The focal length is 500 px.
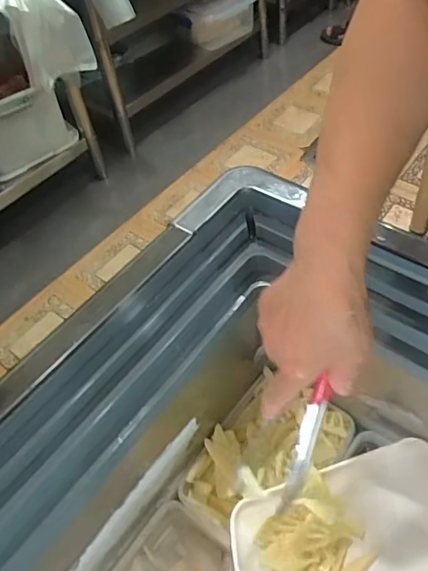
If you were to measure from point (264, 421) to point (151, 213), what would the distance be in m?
1.02

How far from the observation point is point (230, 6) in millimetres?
1657

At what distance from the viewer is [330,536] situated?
0.46 metres

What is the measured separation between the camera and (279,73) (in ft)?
6.50

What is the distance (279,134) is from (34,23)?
0.83 meters

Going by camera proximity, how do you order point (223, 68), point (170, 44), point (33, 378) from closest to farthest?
point (33, 378) → point (170, 44) → point (223, 68)

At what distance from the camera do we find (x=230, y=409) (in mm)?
591

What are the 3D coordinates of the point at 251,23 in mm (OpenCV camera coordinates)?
(139, -981, 1763)

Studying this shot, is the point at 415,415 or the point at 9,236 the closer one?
the point at 415,415

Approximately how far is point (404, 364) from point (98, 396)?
0.26 metres

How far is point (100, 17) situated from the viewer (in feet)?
4.50

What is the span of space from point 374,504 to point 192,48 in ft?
5.16

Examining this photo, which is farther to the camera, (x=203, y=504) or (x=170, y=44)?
(x=170, y=44)

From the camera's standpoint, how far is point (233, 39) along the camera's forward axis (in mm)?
1756

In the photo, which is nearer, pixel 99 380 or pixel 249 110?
pixel 99 380

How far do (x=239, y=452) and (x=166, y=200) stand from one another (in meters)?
1.07

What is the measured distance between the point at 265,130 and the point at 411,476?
1381mm

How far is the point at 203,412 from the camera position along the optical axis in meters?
0.58

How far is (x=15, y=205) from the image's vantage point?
1459 millimetres

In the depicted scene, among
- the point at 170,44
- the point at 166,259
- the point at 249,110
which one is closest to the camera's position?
the point at 166,259

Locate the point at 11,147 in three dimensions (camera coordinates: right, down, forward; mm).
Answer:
(-562, -389, 1398)

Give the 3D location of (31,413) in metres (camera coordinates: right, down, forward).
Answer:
(-0.133, 0.093, 0.389)

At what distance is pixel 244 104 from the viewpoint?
196.6 cm
